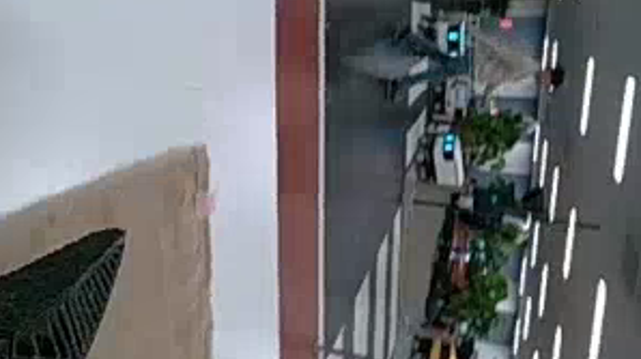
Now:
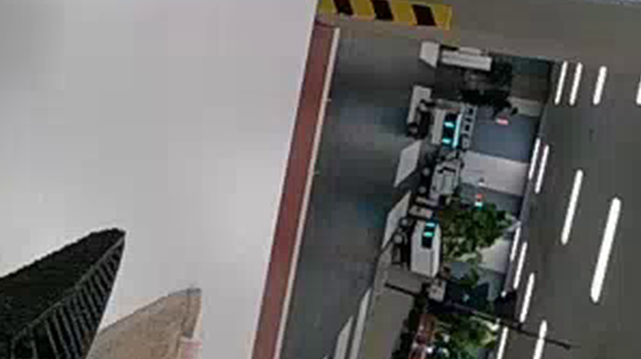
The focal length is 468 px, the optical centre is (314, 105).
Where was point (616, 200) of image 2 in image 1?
[630, 79]
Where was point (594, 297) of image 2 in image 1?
[618, 176]
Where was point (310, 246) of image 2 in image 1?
[335, 172]
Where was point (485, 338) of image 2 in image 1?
[518, 239]
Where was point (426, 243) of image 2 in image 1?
[449, 156]
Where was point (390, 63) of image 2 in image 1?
out of view
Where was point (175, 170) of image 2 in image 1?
[157, 21]
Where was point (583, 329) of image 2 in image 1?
[611, 209]
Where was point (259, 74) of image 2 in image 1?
out of view
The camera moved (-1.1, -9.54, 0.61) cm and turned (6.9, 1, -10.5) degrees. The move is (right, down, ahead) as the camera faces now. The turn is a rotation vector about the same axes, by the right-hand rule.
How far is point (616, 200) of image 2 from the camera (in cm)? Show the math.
In image 1: (630, 79)
Lens distortion: small
Without the rotation = (630, 79) rotated by (-6.9, -1, 10.5) degrees = (615, 192)
Shift in y = 192 − 200 = -8 px, too small to triangulate
Depth ≈ 554.1 cm
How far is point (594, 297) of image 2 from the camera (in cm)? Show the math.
In image 1: (618, 176)
Lens distortion: small
Without the rotation = (618, 176) rotated by (-6.9, -1, 10.5) degrees = (593, 289)
Shift in y = 289 − 297 = -8 px, too small to triangulate
Depth ≈ 556.2 cm
